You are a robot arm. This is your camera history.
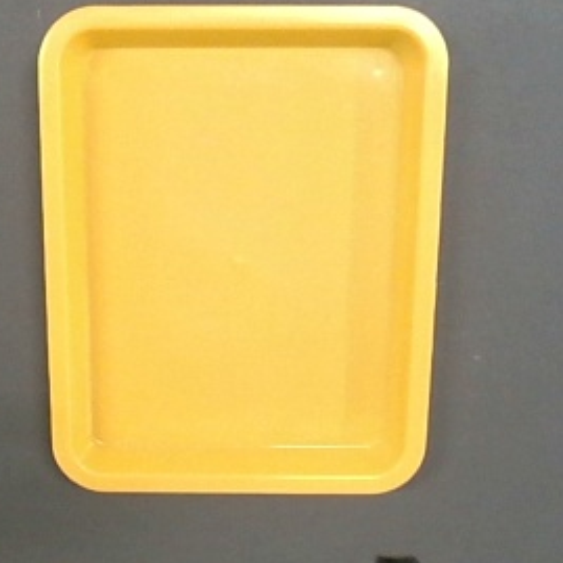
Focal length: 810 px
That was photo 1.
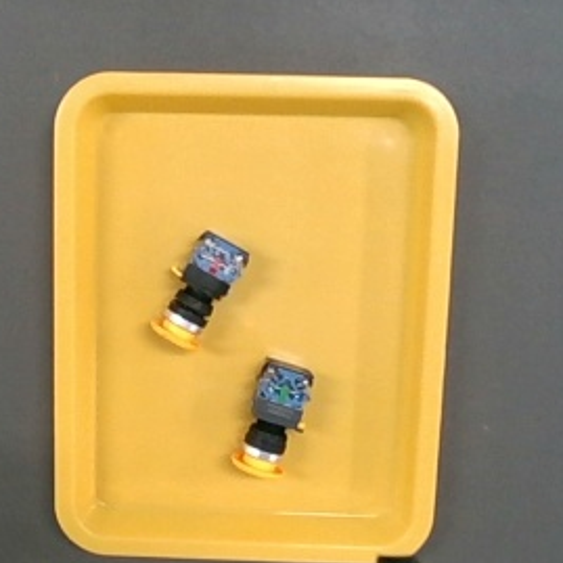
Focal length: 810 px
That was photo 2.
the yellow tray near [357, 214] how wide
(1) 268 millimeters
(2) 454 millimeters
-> 1
